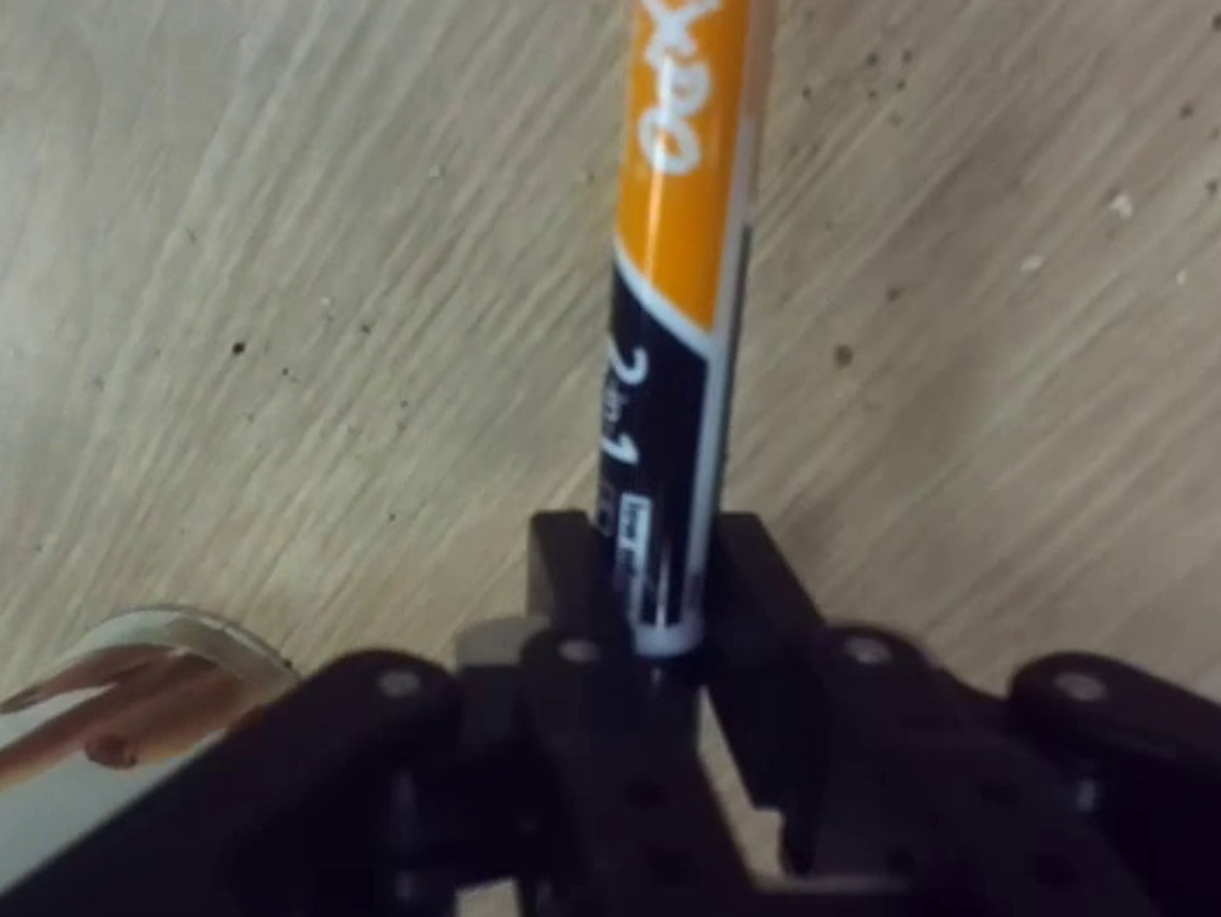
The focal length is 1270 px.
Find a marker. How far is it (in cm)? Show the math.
Position in the image: (699, 76)
Edge pixels: (615, 228), (747, 242)
Span in the image = sqrt((747 - 615)^2 + (242 - 228)^2) = 133 px
Physical span ≈ 1.4 cm
Distance = focal length * physical span / span in the image = 1270 * 1.4 / 133 = 13.4 cm
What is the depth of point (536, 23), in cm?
20.4
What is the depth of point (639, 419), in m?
0.143
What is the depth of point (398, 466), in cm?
23.6
